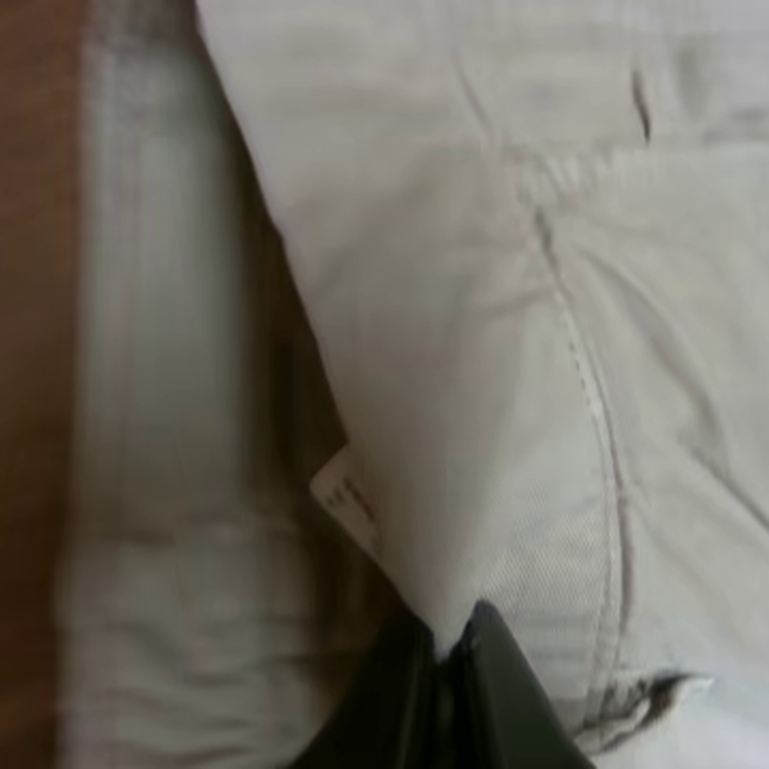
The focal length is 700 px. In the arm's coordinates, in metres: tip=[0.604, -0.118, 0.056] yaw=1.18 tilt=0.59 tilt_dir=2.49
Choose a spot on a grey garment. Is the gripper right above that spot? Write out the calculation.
Grey garment: pixel (225, 594)
Spot straight below the gripper: (405, 579)
Gap right in the image ≈ -0.035 m
Gap up in the image ≈ -0.004 m
Image right, in the arm's axes = (cos(yaw), sin(yaw)) = (cos(1.18), sin(1.18)) = (0.381, 0.925)
Image up, in the arm's axes = (-sin(yaw), cos(yaw)) = (-0.925, 0.381)
Move = gap right × image right + gap up × image up = -0.035 × (0.381, 0.925) + (-0.004) × (-0.925, 0.381) = (-0.010, -0.034) m
Target = tip + move = (0.604, -0.118) + (-0.010, -0.034) = (0.594, -0.152) m
Length of the move = √((-0.010)² + (-0.034)²) = 0.035 m
Lined up (within 0.02 m)? 0.035 ≥ 0.02, so no
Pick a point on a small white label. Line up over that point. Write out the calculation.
Small white label: pixel (334, 488)
Spot straight below the gripper: (405, 579)
Gap right in the image ≈ -0.015 m
Gap up in the image ≈ 0.018 m
Image right, in the arm's axes = (cos(yaw), sin(yaw)) = (cos(1.18), sin(1.18)) = (0.381, 0.925)
Image up, in the arm's axes = (-sin(yaw), cos(yaw)) = (-0.925, 0.381)
Move = gap right × image right + gap up × image up = -0.015 × (0.381, 0.925) + 0.018 × (-0.925, 0.381) = (-0.022, -0.007) m
Target = tip + move = (0.604, -0.118) + (-0.022, -0.007) = (0.582, -0.125) m
Length of the move = √((-0.022)² + (-0.007)²) = 0.023 m
Lined up to begin with (within 0.02 m)? 0.023 ≥ 0.02, so no
